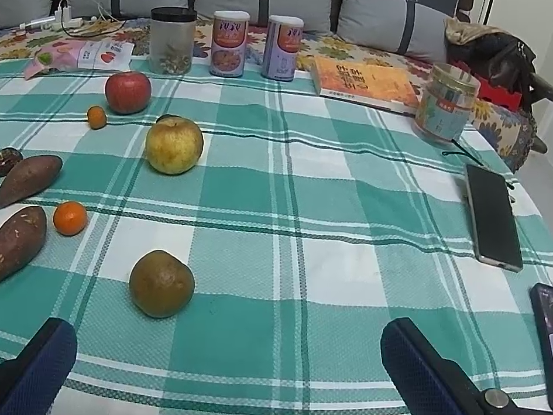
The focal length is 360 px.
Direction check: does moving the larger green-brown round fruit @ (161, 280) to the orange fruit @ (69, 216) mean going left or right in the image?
left

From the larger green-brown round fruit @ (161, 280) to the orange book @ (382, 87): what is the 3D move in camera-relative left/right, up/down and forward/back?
349 mm to the right, then 294 mm up, then 375 mm forward

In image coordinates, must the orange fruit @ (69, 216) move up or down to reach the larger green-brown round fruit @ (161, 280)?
down

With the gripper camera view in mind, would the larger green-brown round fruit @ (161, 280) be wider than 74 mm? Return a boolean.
false

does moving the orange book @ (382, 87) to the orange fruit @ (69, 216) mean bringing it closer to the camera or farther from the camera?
closer

